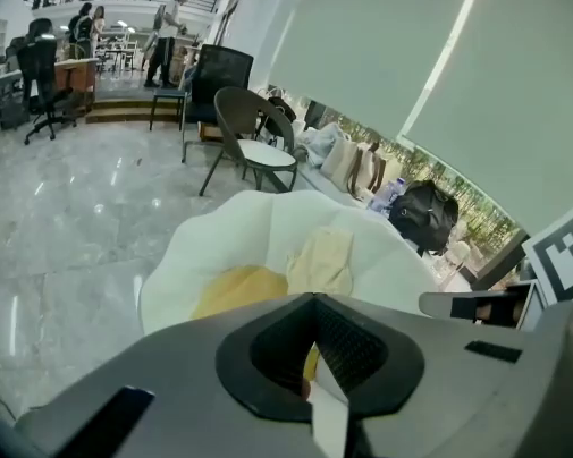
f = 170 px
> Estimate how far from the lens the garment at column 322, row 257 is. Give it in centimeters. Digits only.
49.4
